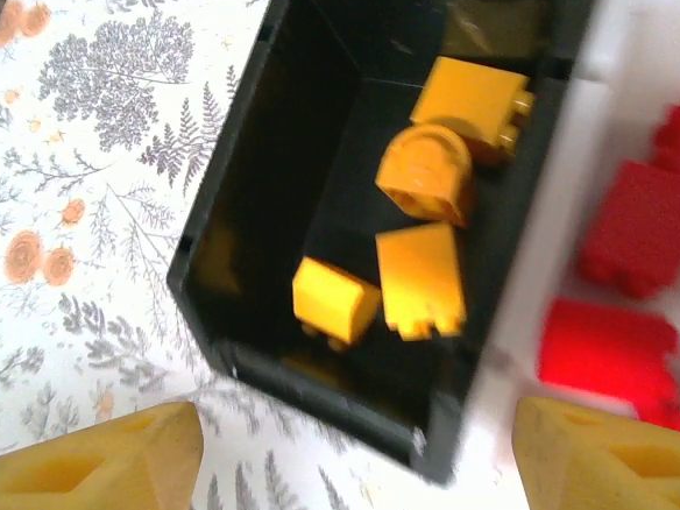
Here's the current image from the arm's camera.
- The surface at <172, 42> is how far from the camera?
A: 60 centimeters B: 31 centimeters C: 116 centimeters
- B
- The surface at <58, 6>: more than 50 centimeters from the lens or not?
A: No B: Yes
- A
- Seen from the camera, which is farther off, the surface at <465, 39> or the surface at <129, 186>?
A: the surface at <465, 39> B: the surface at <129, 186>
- B
